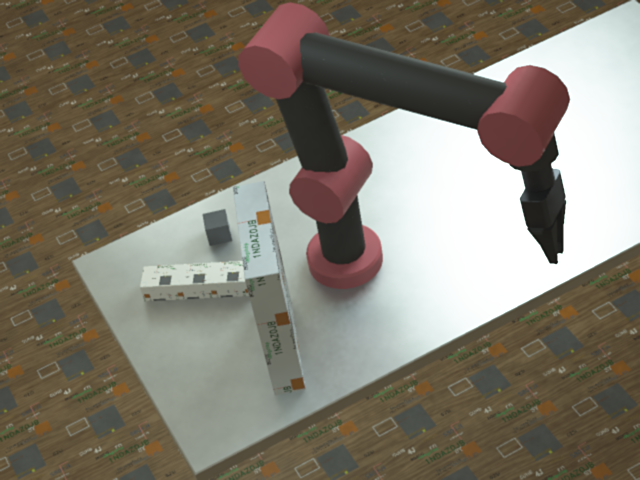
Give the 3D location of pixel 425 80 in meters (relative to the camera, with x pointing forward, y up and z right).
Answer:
(1.911, 0.224, 0.148)

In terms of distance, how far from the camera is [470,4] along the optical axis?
4.108m

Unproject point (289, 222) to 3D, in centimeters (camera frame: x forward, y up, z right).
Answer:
(239.6, 3.1, -5.4)

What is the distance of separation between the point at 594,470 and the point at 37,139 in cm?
190.3

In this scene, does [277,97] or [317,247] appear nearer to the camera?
[277,97]

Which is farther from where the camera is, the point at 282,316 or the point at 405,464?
the point at 405,464

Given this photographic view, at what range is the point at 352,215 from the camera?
2194 mm

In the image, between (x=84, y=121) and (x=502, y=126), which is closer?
(x=502, y=126)

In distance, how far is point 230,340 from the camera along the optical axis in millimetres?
2227

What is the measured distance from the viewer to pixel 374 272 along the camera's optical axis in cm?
227.1

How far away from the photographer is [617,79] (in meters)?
2.539

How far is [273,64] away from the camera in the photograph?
1958 millimetres

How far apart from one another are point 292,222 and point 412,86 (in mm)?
544

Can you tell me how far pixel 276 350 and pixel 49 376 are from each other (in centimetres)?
140.5

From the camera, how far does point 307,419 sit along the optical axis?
210.9cm

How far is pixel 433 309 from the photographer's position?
7.270 ft

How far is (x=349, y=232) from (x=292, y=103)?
28.1 cm
